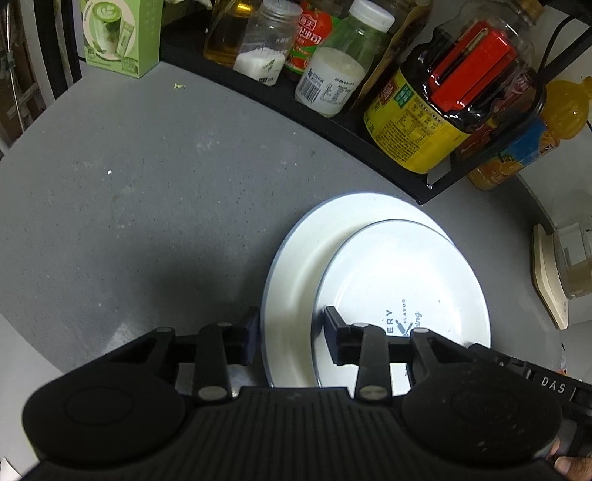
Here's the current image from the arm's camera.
Measured from the camera, the closer of the large plate at <296, 266> and the small plate at <406, 281> is the large plate.
In camera coordinates, pixel <128, 437> has a depth of 3.9 cm.
From the large plate at <296, 266> to pixel <272, 164> it is 10.8 cm.
Measured from the camera, pixel <118, 192> is 17.6 cm away.
Of pixel <231, 469> and pixel <272, 164>, the camera is farther from pixel <272, 164>.
